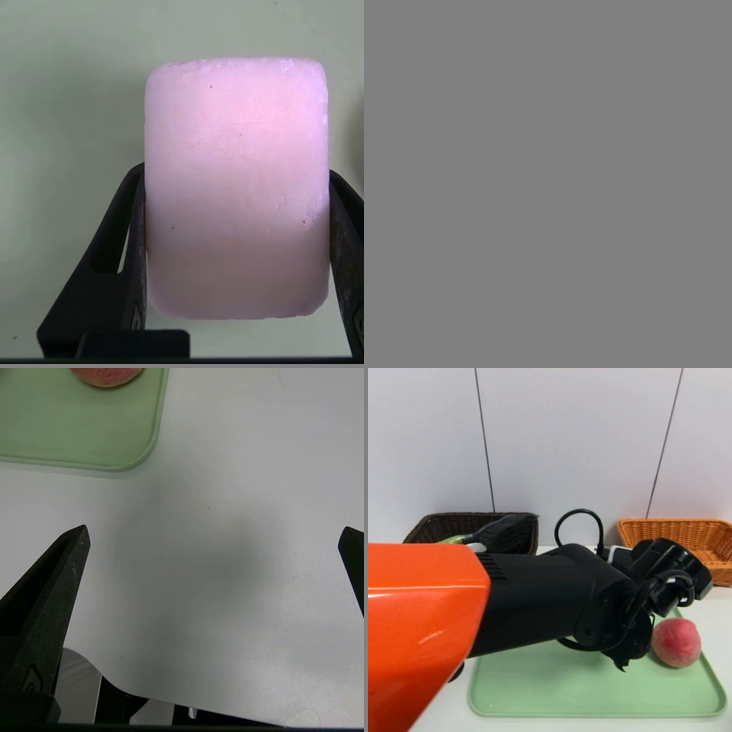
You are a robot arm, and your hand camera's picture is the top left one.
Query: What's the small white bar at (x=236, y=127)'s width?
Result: 6.2cm
